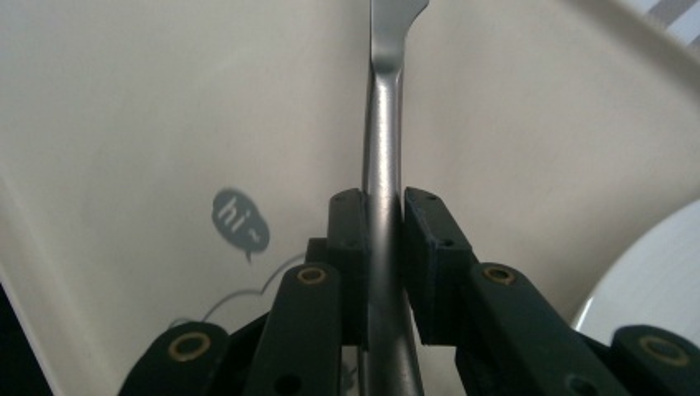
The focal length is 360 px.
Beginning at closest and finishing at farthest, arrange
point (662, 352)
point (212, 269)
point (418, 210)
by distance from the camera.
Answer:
point (662, 352), point (418, 210), point (212, 269)

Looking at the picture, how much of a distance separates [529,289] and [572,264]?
86 mm

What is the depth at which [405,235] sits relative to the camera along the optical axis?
0.093m

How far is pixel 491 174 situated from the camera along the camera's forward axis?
146 millimetres

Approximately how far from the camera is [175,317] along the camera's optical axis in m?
0.140

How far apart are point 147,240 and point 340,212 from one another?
10.2 cm

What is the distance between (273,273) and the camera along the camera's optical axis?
142mm

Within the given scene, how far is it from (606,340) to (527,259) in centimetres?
4.0

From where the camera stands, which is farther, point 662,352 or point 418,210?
point 418,210

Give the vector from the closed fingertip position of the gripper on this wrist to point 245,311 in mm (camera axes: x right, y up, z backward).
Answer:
(-49, -37, -26)

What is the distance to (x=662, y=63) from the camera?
0.489 feet

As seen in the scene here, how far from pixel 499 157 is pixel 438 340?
9.5cm

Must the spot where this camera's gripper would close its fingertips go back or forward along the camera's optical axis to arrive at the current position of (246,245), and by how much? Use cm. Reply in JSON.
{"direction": "forward", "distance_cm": 3.3}

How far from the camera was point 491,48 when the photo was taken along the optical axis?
0.161m

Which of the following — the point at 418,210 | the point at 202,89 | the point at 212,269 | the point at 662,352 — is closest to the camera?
the point at 662,352

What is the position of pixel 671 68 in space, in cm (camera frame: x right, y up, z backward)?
(13.3, 5.4, -14.8)

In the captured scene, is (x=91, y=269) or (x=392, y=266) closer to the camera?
(x=392, y=266)

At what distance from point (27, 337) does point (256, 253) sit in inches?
3.58

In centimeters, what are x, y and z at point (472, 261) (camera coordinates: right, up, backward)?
(2.6, -1.3, -7.5)

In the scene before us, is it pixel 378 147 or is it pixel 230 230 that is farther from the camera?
pixel 230 230

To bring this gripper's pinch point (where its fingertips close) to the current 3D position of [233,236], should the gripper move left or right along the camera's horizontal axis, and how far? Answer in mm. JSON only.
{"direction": "left", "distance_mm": 56}

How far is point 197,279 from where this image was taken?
14.3 centimetres

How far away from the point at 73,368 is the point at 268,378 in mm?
134

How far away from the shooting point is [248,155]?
0.156m

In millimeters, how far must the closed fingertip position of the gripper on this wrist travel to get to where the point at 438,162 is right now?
50

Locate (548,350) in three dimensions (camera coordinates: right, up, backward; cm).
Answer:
(2.9, -2.2, -5.1)

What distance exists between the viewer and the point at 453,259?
0.074 metres
